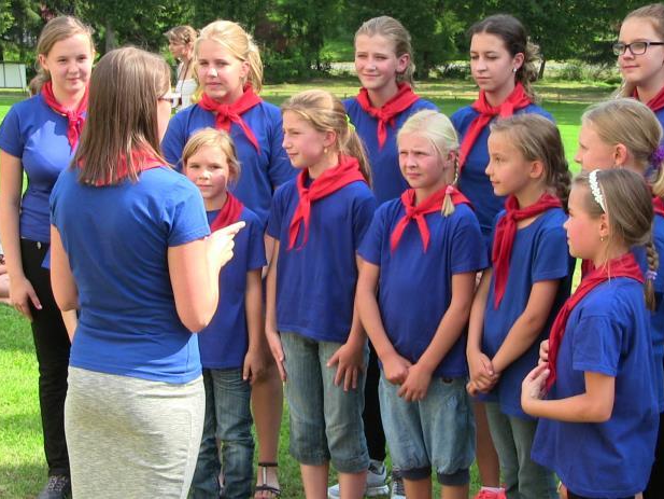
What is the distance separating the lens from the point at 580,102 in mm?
42163

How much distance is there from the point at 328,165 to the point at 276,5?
186 ft

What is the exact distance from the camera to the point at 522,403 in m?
3.50

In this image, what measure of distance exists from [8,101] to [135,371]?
124ft

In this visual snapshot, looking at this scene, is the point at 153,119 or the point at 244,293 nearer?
the point at 153,119

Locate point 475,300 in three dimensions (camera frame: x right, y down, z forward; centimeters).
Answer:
(55, 20, 407)

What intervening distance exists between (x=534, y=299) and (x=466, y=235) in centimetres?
41

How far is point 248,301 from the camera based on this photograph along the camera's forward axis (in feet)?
15.0

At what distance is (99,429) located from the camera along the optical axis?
11.0 ft

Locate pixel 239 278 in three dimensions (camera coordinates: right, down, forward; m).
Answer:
(-0.40, 0.13, 4.55)

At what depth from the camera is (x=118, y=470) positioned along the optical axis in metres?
3.36

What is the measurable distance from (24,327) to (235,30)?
157 inches

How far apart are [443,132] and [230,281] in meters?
1.14

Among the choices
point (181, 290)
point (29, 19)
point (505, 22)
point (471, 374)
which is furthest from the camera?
point (29, 19)

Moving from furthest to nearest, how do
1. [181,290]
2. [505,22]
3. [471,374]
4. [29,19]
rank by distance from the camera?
[29,19] → [505,22] → [471,374] → [181,290]

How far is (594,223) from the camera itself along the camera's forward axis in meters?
3.40

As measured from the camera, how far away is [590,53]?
5564 cm

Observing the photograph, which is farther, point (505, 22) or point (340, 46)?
point (340, 46)

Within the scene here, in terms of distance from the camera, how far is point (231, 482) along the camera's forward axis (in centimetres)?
465

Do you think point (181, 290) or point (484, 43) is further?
point (484, 43)

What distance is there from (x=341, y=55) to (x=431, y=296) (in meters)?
59.1

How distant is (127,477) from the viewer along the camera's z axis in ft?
11.0

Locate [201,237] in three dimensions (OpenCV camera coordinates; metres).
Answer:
(-0.40, -0.04, 3.25)
